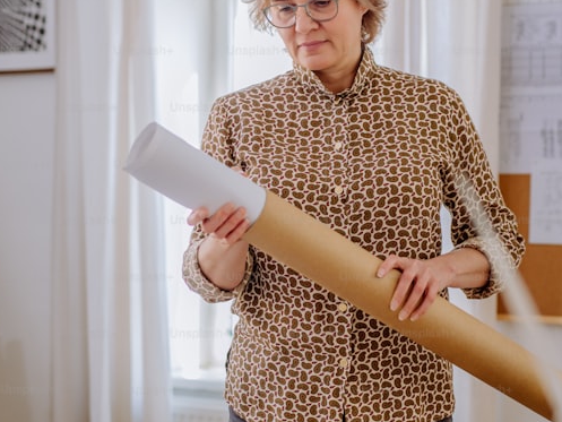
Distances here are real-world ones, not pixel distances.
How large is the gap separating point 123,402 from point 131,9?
50.8 inches

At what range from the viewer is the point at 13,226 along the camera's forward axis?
4091mm

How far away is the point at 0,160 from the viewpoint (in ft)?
13.4

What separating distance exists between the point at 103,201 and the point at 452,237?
1.77 m

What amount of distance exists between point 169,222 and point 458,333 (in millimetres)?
2026

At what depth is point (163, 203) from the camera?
144 inches

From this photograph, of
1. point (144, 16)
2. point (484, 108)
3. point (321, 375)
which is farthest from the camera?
point (144, 16)

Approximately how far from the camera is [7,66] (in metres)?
4.04

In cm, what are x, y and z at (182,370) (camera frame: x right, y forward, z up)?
(-34, 381, -55)

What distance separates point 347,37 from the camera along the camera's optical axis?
2.07m

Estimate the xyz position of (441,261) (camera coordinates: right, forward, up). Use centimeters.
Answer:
(29, 194, -9)

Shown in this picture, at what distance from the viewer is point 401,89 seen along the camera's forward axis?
7.02 feet

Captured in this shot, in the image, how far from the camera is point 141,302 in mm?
3616

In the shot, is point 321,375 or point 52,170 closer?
point 321,375

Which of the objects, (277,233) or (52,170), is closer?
(277,233)

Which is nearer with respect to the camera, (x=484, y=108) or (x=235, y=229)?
(x=235, y=229)

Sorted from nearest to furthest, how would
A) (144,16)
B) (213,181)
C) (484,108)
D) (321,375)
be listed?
(213,181) < (321,375) < (484,108) < (144,16)

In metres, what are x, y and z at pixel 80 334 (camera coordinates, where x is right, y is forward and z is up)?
(-0.67, 3.75, -0.41)

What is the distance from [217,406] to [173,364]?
0.27 metres

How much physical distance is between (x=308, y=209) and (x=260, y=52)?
167 centimetres

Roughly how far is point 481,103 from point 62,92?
1484 mm

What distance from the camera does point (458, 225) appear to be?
7.14ft

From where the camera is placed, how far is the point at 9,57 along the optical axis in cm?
404
